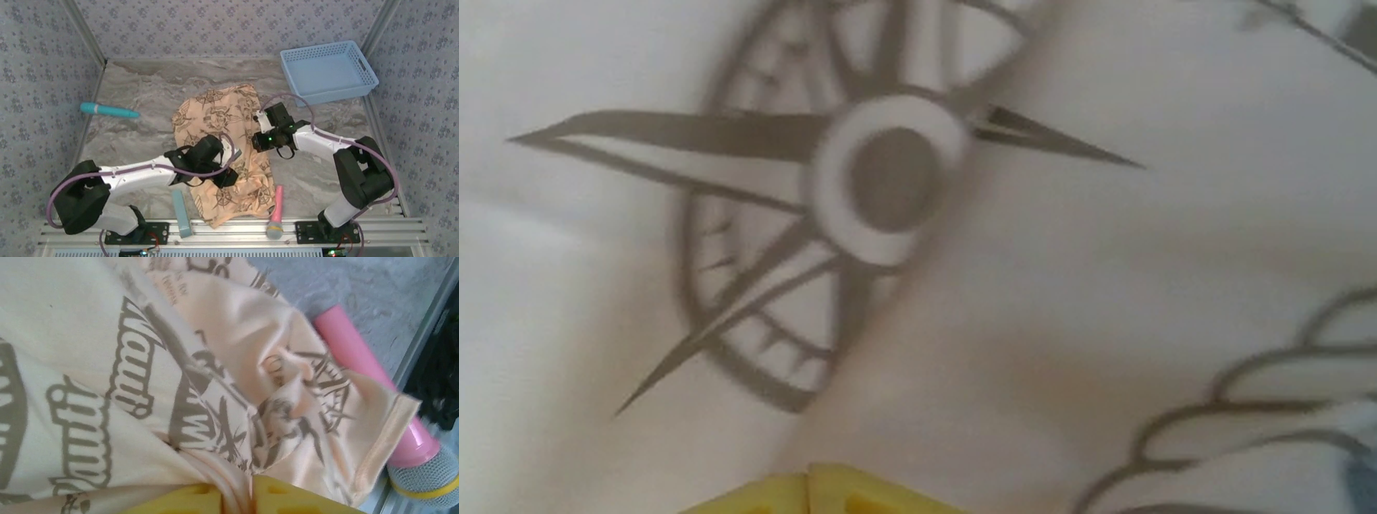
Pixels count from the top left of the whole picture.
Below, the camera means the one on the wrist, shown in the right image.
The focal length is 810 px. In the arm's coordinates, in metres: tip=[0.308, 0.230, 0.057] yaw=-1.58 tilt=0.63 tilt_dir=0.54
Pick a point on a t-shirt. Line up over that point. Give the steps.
T-shirt: pixel (550, 329)
Where the gripper would land: (887, 450)
Offset right in the picture ≈ -0.049 m
Offset up in the picture ≈ 0.020 m
Picture right, in the arm's axes = (cos(yaw), sin(yaw)) = (cos(-1.58), sin(-1.58)) = (-0.009, -1.000)
Picture up, in the arm's axes = (-sin(yaw), cos(yaw)) = (1.000, -0.009)
Move = offset right * picture right + offset up * picture up = -0.049 * (-0.009, -1.000) + 0.020 * (1.000, -0.009) = (0.020, 0.049) m
Goal = tip + move = (0.308, 0.230) + (0.020, 0.049) = (0.328, 0.279) m
Length of the move = sqrt(0.020^2 + 0.049^2) = 0.053 m
Lined up to begin with (within 0.02 m)? 0.053 >= 0.02, so no
